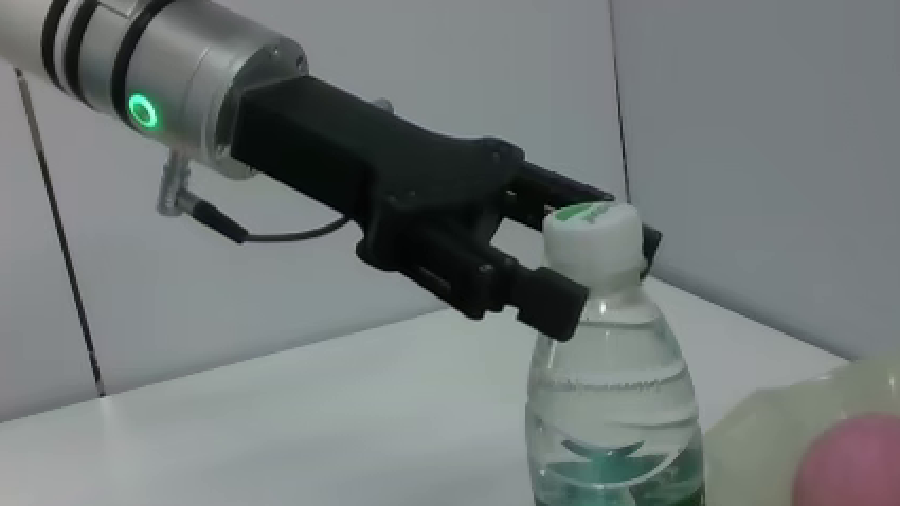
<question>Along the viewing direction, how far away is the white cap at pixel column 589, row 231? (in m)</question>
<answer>I'd estimate 0.406 metres.</answer>
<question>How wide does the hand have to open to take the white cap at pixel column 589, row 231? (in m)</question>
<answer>The white cap at pixel column 589, row 231: about 0.031 metres.</answer>
